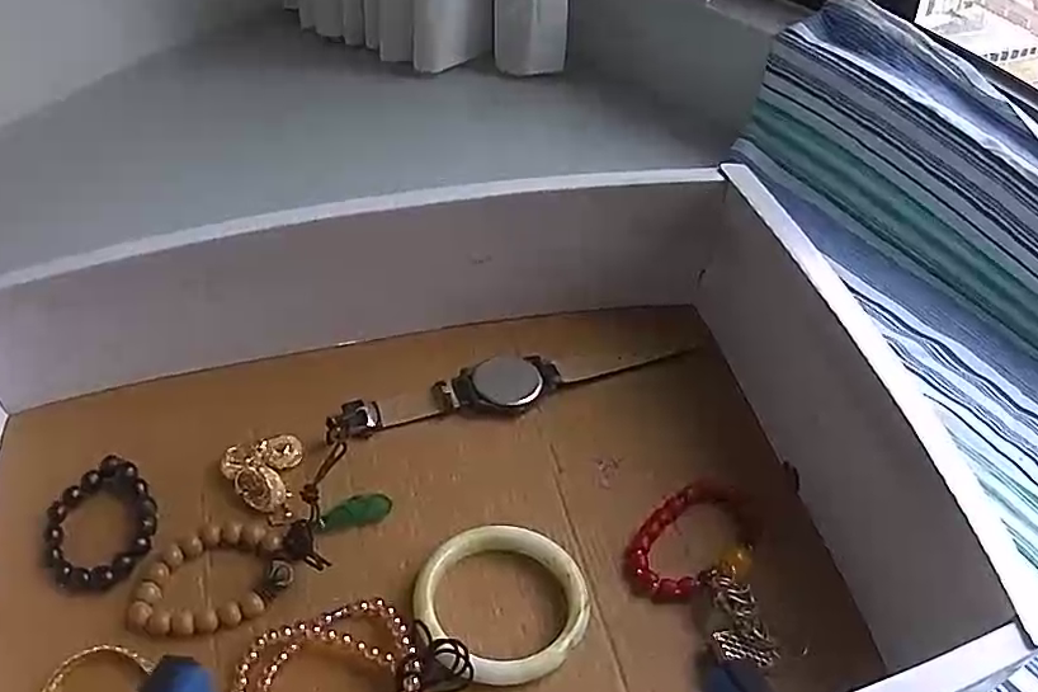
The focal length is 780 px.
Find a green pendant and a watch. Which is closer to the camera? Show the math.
Green pendant: pixel (364, 511), depth ≈ 34.2 cm
Watch: pixel (505, 384), depth ≈ 38.8 cm
Compare the depths: 34.2 < 38.8
Closer: green pendant
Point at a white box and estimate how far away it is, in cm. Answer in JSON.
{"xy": [949, 602], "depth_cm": 26.2}
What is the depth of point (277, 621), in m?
0.313
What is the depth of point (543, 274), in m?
0.414
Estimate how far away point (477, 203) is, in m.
0.388
